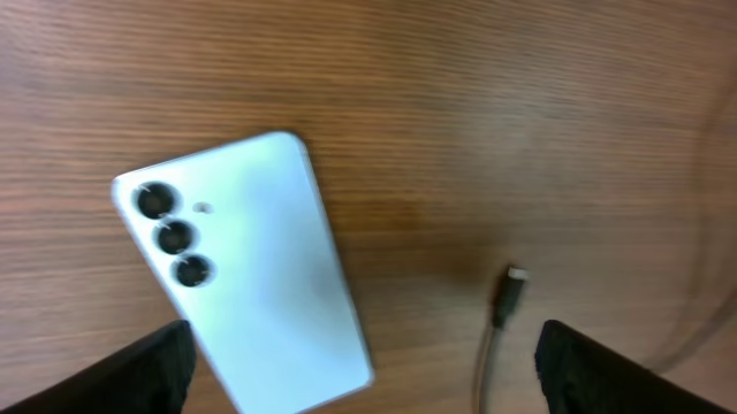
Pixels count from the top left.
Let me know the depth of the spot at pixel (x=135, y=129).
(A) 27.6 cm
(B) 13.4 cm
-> (B) 13.4 cm
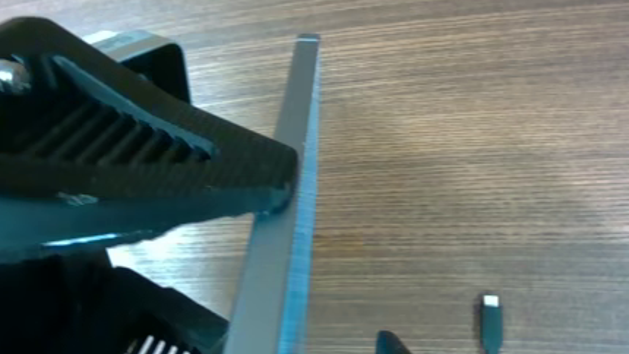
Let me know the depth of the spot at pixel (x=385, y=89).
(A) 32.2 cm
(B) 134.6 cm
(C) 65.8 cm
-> (A) 32.2 cm
